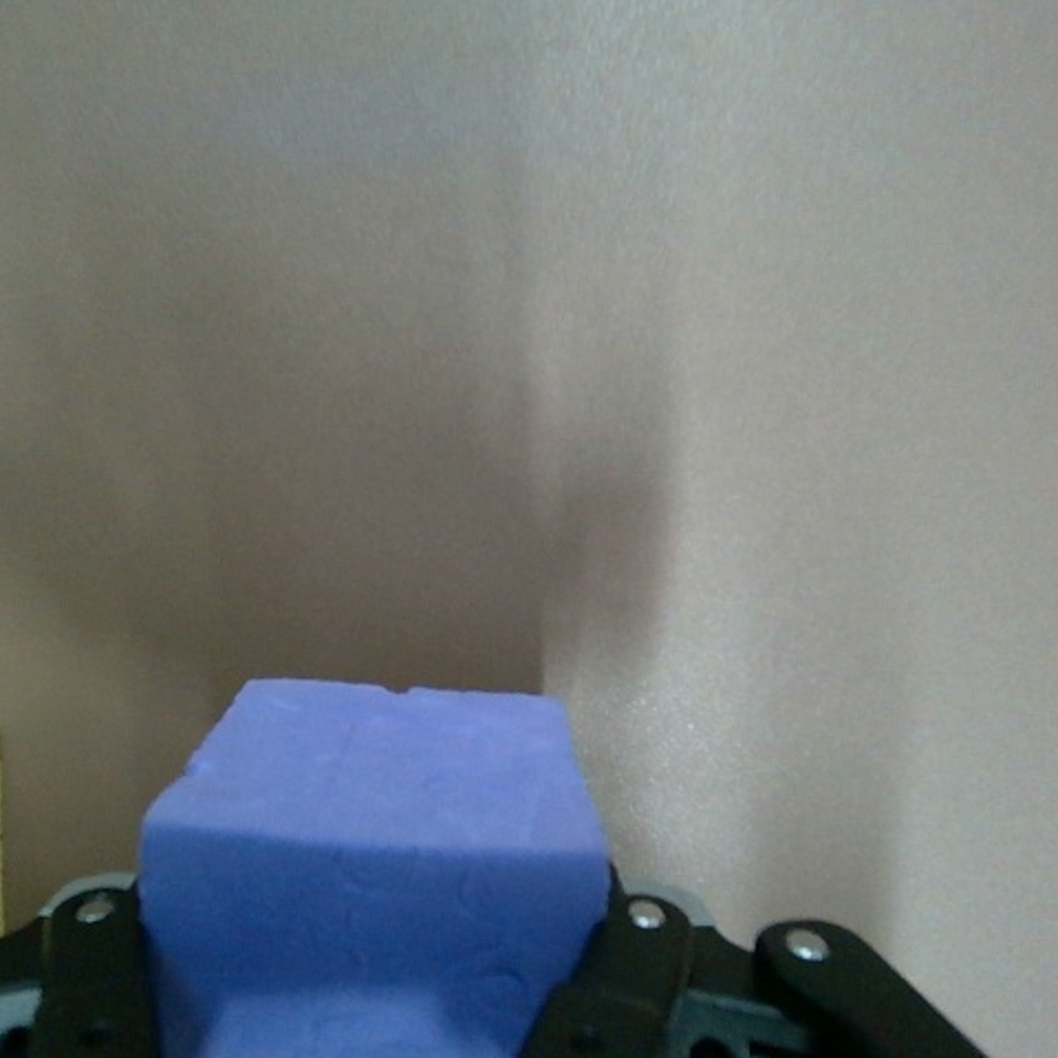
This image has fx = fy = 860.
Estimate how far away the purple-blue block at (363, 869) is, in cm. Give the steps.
Physical size ≈ 6.0 cm
Endpoints: (142, 869), (607, 869)
Apparent size = 607 − 142 = 465 px
Depth = focal length × physical size ÷ apparent size = 860 × 6.0 ÷ 465 = 11.1 cm
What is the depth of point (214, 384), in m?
0.18
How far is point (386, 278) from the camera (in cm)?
17.1
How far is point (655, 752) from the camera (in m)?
0.18
